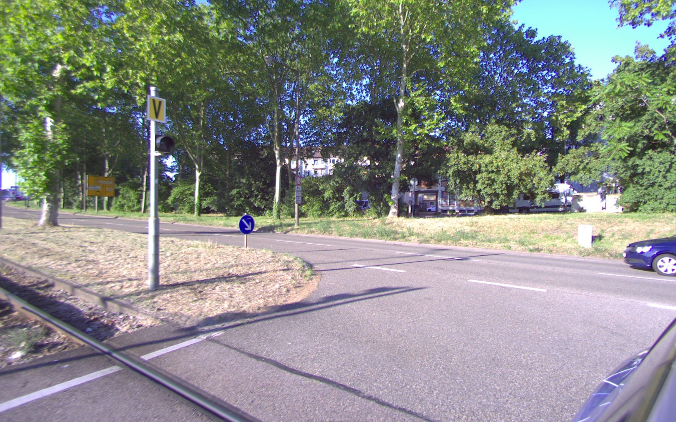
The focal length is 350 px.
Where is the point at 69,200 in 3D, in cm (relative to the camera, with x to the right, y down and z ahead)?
(-4708, -109, 6245)

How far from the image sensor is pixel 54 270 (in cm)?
725

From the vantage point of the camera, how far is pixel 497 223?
1800 cm

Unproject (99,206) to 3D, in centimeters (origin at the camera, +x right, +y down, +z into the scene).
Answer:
(-3657, -12, 5469)

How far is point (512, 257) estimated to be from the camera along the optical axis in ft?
38.3

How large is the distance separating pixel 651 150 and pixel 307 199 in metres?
25.0

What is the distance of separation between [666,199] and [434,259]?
18.3 metres

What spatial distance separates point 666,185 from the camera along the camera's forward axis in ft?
65.1

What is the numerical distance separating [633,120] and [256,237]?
892 inches

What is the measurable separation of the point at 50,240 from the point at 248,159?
1182 inches

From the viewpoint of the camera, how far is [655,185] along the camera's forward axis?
20.3m

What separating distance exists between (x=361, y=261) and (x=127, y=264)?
18.7 ft

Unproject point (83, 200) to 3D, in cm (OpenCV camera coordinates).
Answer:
(-4143, -100, 5798)

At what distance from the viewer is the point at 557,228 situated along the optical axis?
16.4 metres

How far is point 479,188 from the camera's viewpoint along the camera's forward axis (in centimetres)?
2461

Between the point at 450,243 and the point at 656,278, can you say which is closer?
the point at 656,278

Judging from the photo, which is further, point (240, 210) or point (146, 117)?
point (240, 210)

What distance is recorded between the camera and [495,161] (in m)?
22.0

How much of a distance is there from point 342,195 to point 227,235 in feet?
62.5

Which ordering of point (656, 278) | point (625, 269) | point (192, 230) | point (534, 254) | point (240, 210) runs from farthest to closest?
point (240, 210) → point (192, 230) → point (534, 254) → point (625, 269) → point (656, 278)

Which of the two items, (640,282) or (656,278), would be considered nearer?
(640,282)

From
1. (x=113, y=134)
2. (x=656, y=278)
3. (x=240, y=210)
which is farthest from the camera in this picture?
(x=113, y=134)

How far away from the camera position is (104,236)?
1307cm
